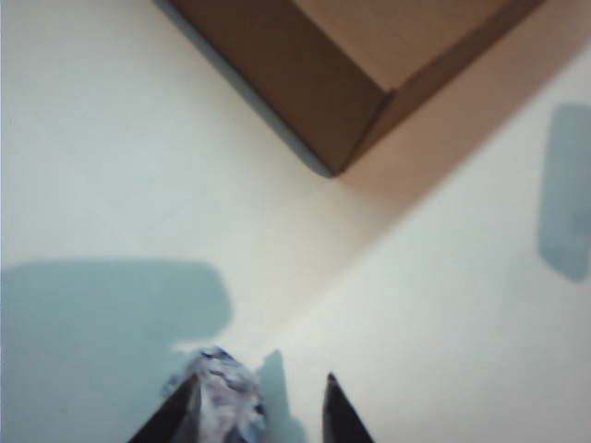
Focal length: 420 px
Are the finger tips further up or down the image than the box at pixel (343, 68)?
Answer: Down.
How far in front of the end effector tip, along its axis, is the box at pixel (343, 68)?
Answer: ~5.8 cm.
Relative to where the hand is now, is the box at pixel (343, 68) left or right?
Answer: Right.
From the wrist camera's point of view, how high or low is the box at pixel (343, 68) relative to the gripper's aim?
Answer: Up 6.0 cm.
